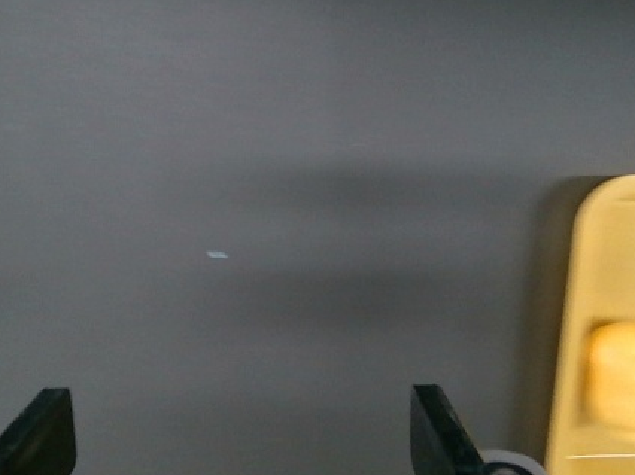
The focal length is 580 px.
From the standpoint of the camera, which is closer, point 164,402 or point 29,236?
point 29,236

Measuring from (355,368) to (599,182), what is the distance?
228mm

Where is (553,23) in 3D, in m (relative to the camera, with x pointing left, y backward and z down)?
(-0.162, -0.399, -0.148)

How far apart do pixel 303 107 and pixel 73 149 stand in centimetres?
16.2

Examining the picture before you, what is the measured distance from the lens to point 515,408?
478mm

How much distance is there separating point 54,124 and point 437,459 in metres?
0.350

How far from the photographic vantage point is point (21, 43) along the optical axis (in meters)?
0.365

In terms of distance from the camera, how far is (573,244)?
445 millimetres

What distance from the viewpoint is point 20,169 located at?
0.386 m

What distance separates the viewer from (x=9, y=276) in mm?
406

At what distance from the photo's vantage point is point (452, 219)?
0.430 metres

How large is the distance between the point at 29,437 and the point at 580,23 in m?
0.416

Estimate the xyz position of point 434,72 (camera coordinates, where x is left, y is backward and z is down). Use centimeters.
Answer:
(-8.0, -39.9, -11.5)

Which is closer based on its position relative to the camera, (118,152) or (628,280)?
(118,152)

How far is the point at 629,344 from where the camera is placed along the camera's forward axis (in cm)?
43.2

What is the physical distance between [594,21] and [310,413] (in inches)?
13.88

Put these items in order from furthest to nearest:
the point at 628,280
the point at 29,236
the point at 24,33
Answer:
the point at 628,280 > the point at 29,236 > the point at 24,33

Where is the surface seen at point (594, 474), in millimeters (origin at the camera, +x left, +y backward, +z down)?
(-221, -487, 190)

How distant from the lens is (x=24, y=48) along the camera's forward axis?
366 mm

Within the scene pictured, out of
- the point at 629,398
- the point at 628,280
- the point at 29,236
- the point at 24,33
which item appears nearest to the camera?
the point at 24,33

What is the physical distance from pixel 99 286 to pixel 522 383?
1.101ft

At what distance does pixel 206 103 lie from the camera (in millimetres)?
388

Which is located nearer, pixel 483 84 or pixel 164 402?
pixel 483 84
